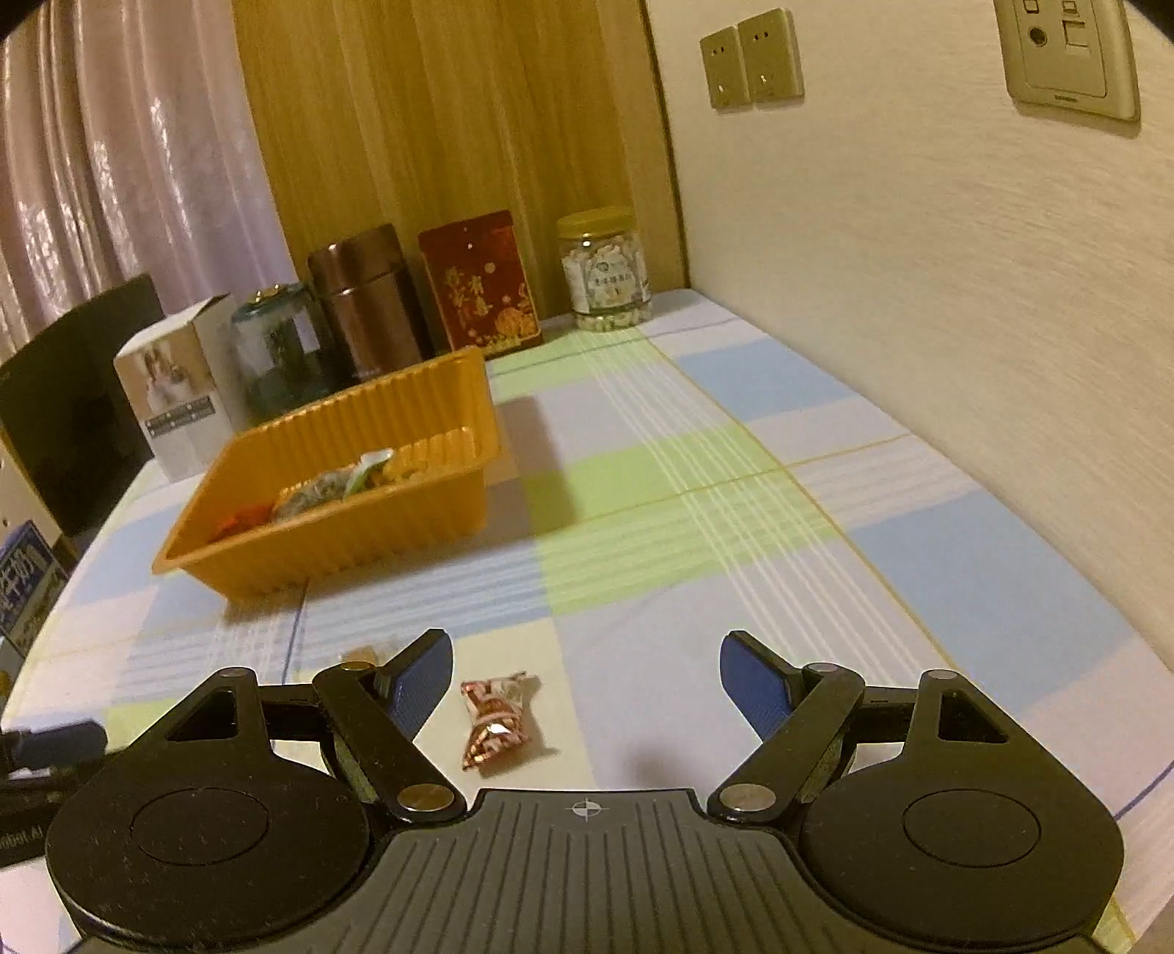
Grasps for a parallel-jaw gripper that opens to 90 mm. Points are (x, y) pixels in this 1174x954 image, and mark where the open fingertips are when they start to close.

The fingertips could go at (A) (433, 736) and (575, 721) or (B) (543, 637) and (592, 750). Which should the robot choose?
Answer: A

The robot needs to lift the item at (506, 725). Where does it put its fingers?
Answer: [[428, 729], [573, 712]]

